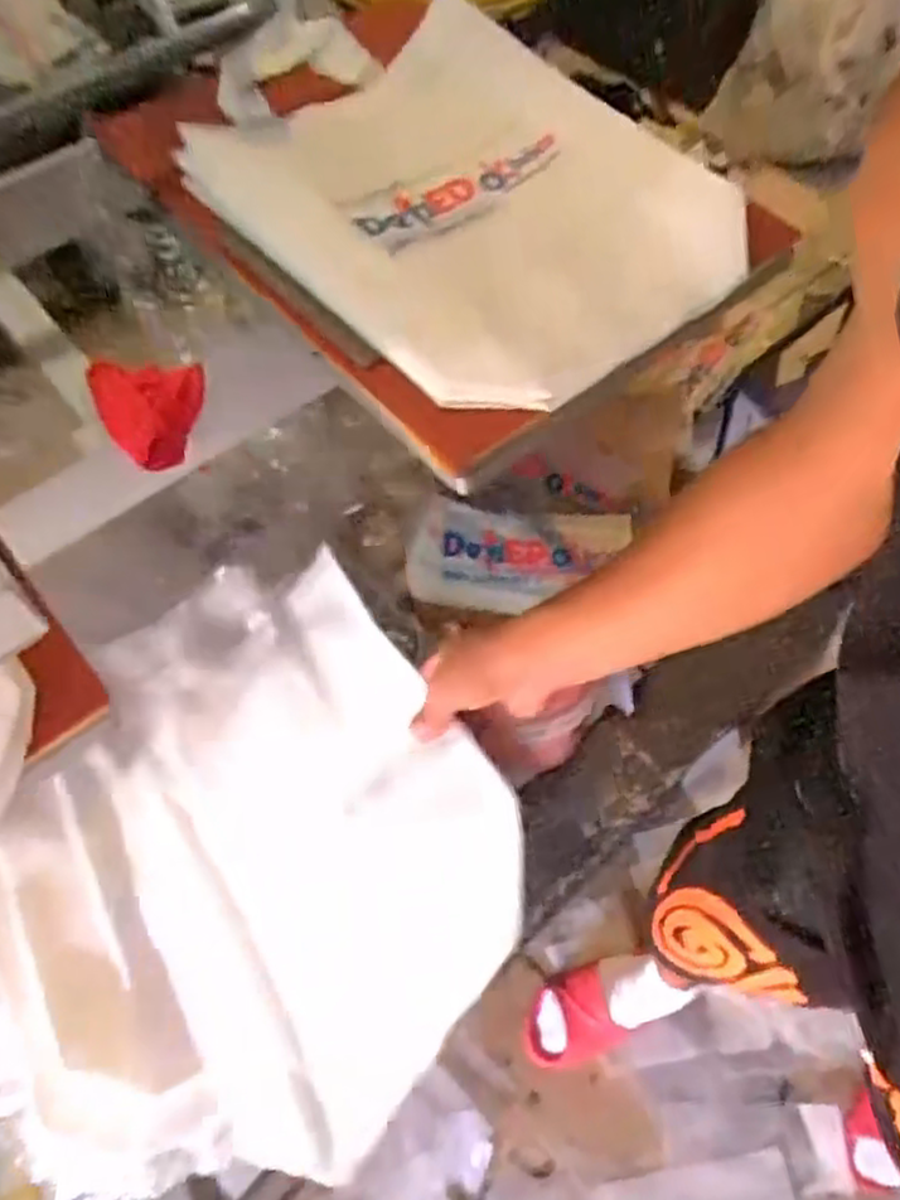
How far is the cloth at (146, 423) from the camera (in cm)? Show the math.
Edge pixels: (87, 387), (206, 387)
True size ~ 10.6 cm
Size in the image = 206 - 87 = 119 px
Focal length ~ 860 px
Distance from the camera = focal length * true size / size in the image = 860 * 10.6 / 119 = 76.6 cm
